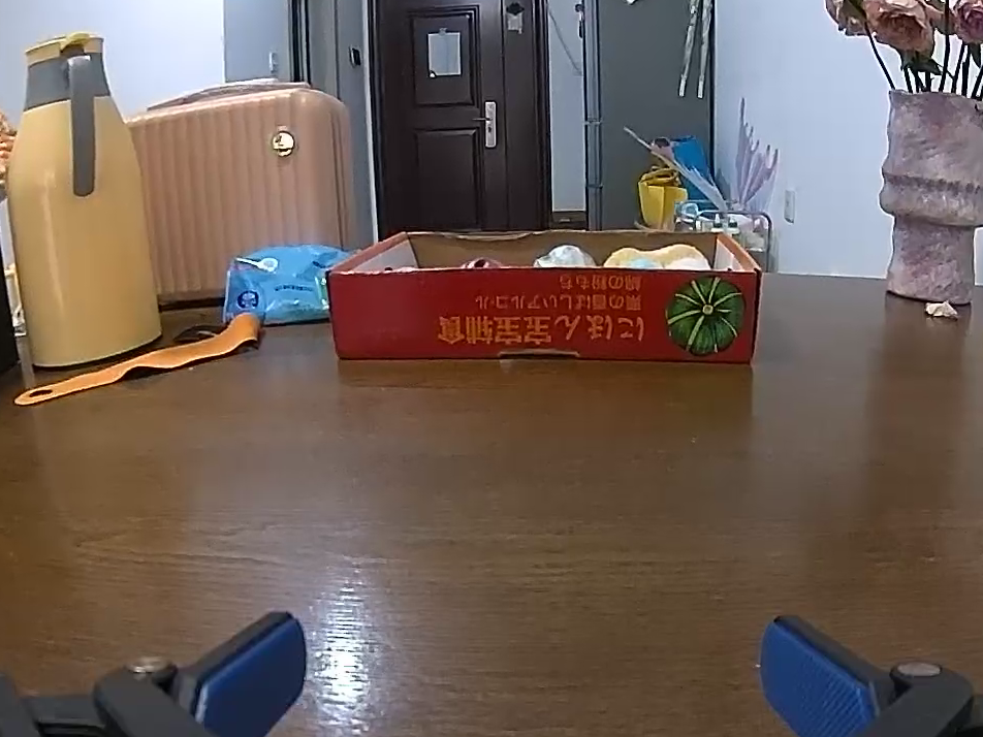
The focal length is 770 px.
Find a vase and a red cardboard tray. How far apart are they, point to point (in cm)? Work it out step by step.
Vase: pixel (938, 204), depth ≈ 73.3 cm
Red cardboard tray: pixel (545, 318), depth ≈ 56.2 cm
Difference in the image plane ≈ 46.5 cm
Depth difference = 73.3 - 56.2 = 17.1 cm
Distance = √(difference in the image plane² + depth difference²) = √(46.5² + 17.1²) = 49.5 cm
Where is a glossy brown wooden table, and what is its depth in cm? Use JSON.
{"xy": [535, 483], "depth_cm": 38.5}
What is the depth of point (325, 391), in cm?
52.6
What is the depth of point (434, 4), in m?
4.434
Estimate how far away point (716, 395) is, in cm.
49.7
